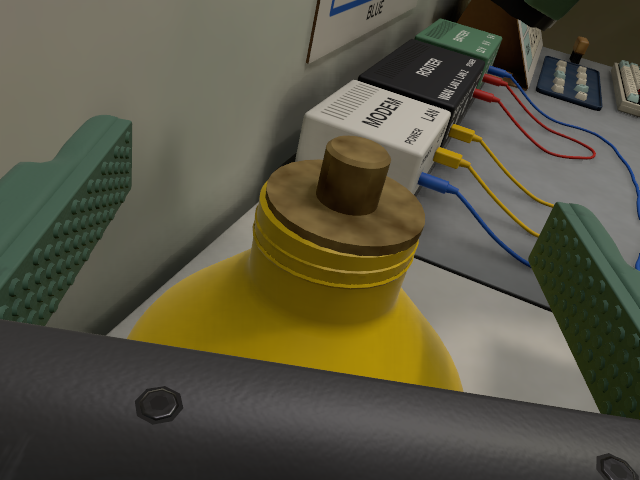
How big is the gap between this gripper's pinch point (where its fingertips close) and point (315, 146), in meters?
0.360

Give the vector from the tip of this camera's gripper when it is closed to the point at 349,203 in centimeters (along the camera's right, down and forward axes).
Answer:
(0.1, 0.4, -1.6)

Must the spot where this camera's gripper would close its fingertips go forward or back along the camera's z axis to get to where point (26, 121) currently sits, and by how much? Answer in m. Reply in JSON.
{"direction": "forward", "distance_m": 0.095}

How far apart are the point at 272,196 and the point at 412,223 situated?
0.115ft

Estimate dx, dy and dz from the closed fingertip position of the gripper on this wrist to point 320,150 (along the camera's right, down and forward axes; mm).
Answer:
(-6, -67, 353)

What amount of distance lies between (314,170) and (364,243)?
0.109ft

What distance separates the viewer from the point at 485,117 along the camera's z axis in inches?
32.86

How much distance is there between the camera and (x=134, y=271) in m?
0.383

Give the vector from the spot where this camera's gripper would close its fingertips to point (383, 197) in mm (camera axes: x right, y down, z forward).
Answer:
(10, 1, -4)

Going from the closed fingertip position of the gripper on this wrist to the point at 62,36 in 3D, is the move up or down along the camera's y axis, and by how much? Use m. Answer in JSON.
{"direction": "up", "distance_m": 0.077}

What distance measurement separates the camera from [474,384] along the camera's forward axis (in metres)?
0.380

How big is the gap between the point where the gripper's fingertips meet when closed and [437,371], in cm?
5.9

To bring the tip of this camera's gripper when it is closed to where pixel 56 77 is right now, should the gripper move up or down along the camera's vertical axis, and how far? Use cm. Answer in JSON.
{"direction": "up", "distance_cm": 6.0}

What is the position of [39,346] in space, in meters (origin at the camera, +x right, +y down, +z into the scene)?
(-0.030, 0.012, 0.062)

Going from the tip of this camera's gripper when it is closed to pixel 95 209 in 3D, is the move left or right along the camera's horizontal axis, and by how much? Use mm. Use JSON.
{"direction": "left", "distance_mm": 55}

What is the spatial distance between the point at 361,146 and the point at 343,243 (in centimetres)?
2.6

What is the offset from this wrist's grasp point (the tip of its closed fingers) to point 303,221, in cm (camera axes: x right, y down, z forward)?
(-1.0, 0.8, -2.1)

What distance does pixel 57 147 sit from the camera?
10.68 inches

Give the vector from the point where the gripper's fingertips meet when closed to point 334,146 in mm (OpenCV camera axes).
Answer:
(-3, -10, -17)

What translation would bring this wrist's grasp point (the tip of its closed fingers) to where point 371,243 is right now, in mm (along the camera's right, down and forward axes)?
(6, 13, -23)
